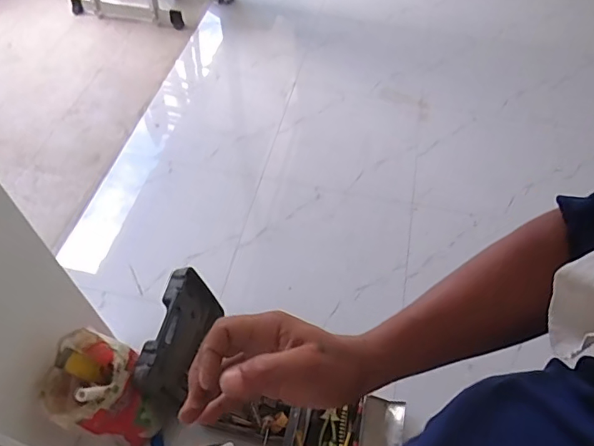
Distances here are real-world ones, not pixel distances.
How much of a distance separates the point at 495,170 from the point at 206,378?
5.864 feet

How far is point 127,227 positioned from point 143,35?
1.271 m

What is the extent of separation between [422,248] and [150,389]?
1.018 metres

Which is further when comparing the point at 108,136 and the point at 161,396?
the point at 108,136

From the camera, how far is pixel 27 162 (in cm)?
195.4

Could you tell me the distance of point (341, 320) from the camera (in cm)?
159.5

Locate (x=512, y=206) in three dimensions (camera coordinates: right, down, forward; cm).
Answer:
(83.1, -6.3, 181.2)

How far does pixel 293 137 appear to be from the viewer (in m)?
2.242

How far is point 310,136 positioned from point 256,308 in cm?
100.3

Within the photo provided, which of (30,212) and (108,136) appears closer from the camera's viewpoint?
(30,212)

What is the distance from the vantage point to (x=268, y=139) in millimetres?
2090

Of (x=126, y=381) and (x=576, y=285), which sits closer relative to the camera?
(x=576, y=285)

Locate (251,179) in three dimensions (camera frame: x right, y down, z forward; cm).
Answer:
(-17.4, -16.6, 185.5)

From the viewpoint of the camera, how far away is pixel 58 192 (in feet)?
6.196

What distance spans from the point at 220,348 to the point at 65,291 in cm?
91.3

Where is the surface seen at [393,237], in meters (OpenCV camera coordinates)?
(0.348, 0.052, 1.713)

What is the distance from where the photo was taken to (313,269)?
163.9 centimetres

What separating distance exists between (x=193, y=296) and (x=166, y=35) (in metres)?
1.646

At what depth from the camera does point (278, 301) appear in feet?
5.118

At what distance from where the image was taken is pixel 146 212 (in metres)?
1.747

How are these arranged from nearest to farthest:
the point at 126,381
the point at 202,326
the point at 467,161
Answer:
the point at 126,381, the point at 202,326, the point at 467,161

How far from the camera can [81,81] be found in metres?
2.239

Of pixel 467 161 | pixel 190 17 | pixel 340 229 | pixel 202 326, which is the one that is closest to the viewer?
pixel 202 326
